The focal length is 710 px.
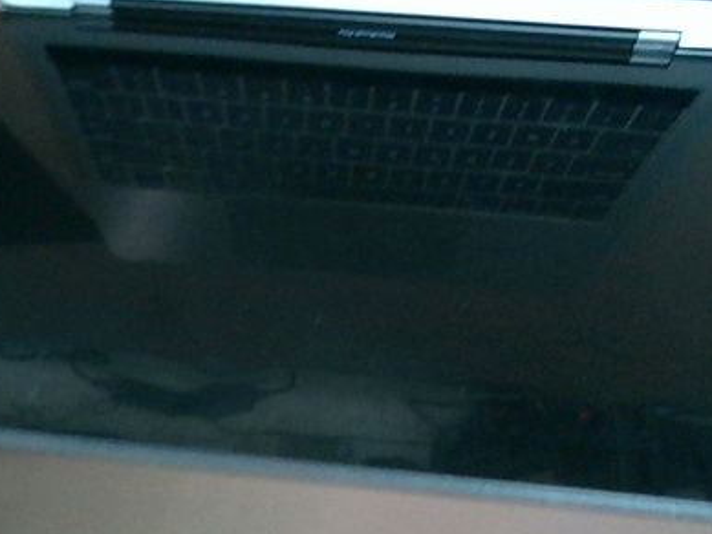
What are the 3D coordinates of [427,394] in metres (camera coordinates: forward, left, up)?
(0.137, -0.013, -0.025)

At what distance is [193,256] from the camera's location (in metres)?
0.16

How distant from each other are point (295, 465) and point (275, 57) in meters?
0.18

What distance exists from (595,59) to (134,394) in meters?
0.23

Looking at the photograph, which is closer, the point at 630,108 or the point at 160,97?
the point at 160,97

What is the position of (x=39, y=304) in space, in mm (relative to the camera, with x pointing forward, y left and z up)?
(146, 68, -8)

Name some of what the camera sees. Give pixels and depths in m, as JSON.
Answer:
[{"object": "screen", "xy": [284, 300], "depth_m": 0.155}]

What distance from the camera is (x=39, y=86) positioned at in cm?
23.1

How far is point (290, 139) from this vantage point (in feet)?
0.70

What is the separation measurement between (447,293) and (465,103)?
0.10 meters

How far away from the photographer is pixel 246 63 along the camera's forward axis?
0.846 feet

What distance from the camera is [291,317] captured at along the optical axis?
0.15 m

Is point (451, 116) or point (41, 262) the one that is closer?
point (41, 262)

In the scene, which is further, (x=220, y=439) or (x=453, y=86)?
(x=453, y=86)

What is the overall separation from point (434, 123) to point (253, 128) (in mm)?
57

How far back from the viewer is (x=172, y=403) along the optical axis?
0.13 metres

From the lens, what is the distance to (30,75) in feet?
0.78

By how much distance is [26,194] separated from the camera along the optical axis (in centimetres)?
17.8
